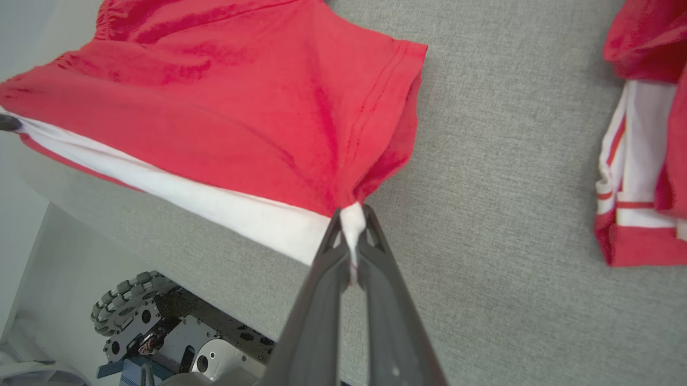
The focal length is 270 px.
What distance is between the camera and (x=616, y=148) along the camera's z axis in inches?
5.16

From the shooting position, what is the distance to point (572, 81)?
0.15 metres

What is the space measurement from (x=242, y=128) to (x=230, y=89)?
0.04 meters

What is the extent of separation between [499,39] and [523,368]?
200mm

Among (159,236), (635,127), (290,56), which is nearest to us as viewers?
(635,127)

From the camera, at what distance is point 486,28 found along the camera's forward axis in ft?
0.57

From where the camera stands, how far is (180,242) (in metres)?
0.23

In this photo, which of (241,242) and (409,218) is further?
(241,242)

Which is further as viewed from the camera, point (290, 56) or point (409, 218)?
point (290, 56)

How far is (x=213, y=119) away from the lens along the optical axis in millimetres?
188

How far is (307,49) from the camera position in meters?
0.20

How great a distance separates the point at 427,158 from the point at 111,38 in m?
0.32

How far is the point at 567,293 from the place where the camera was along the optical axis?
0.14 meters

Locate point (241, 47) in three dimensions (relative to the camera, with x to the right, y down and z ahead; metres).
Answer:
(-0.085, -0.120, 0.216)

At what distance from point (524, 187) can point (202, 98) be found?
0.24m

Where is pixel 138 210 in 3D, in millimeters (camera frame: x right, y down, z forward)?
(-197, 17, 248)

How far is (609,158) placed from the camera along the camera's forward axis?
0.13m

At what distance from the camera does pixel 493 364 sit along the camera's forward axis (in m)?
0.15

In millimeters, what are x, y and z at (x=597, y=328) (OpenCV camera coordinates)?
(136, 73, 136)

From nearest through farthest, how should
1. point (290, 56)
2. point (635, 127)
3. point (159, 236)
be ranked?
point (635, 127) → point (290, 56) → point (159, 236)

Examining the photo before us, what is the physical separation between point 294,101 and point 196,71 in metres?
0.10

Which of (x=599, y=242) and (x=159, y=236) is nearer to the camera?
(x=599, y=242)

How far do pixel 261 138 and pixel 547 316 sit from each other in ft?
0.68
